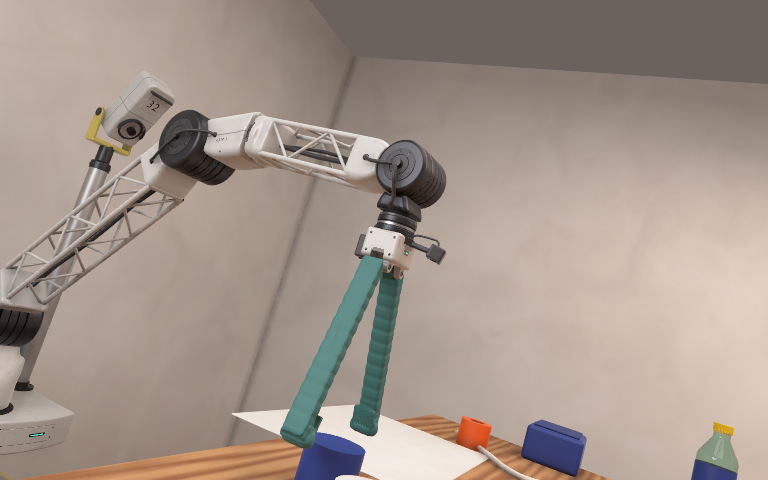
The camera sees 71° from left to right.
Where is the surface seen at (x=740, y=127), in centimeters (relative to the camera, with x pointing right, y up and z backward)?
(165.4, 52.2, -249.8)

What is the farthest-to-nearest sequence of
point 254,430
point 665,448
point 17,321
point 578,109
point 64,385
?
point 254,430 > point 578,109 > point 665,448 > point 64,385 > point 17,321

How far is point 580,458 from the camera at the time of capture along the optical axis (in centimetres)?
150.8

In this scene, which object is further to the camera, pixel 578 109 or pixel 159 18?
pixel 578 109

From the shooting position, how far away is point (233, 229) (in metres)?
2.783

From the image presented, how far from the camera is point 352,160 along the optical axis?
879 millimetres

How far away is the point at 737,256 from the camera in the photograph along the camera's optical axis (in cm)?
237.6

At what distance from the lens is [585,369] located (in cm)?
249.5

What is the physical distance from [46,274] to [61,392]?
1.056 metres

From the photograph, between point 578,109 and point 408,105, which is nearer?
point 578,109

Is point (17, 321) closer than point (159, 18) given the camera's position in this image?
Yes

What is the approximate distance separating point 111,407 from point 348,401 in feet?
3.764

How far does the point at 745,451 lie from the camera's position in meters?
2.197

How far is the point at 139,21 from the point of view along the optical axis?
207.2 cm

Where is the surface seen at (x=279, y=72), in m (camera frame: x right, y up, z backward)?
(-0.553, 0.887, -2.852)

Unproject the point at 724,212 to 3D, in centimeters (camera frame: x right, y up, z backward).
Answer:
(154.1, 12.4, -243.8)

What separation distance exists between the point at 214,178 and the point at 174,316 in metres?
1.622

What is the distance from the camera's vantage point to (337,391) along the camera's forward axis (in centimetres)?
293.2

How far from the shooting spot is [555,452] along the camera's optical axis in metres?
1.530

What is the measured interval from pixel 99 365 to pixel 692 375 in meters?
2.514

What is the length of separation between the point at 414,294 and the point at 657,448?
4.314ft

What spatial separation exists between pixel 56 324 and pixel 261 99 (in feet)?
4.641

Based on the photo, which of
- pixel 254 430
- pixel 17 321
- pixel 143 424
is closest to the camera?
pixel 17 321
